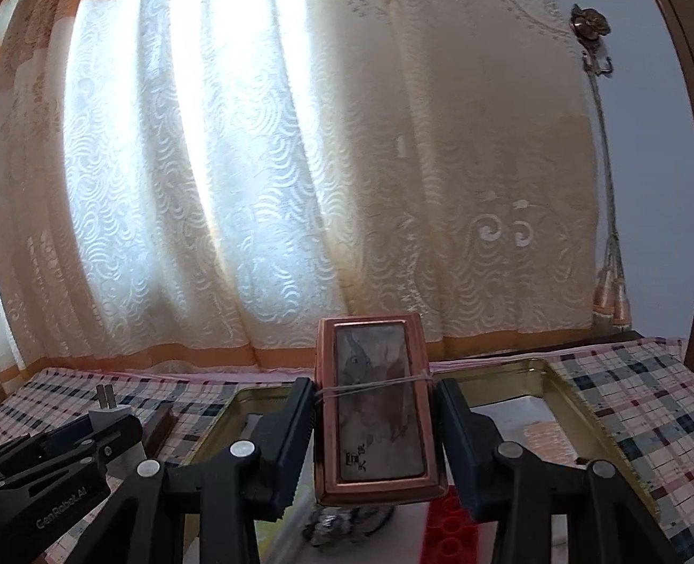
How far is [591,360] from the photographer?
0.972 ft

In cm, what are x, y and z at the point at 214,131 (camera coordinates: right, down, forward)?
(-15.6, -17.5, 33.0)

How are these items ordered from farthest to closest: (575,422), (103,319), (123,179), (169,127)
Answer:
(103,319), (123,179), (169,127), (575,422)

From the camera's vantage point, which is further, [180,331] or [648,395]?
[180,331]

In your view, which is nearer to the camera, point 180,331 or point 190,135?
point 190,135

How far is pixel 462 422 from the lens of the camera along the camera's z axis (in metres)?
0.08

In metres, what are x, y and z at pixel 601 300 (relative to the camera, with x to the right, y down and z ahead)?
(0.353, 0.021, 0.356)

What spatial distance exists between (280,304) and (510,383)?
10.58 inches

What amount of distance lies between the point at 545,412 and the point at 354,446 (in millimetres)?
228

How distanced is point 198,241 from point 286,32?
275 mm

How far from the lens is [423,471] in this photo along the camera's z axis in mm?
86

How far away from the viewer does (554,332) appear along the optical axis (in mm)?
354

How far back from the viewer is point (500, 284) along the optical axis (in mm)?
340

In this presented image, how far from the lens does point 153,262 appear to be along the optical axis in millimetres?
434

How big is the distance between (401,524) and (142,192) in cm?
49.9

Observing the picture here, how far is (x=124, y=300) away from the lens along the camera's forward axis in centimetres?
43.8

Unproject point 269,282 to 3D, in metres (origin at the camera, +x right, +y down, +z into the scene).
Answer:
(-0.090, 0.000, 0.377)

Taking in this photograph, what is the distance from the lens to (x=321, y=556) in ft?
0.50

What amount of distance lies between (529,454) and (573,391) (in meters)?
0.18

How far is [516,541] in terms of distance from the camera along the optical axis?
1.57 inches

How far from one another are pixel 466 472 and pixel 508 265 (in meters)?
0.31

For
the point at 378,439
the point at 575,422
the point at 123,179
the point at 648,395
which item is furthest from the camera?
the point at 123,179
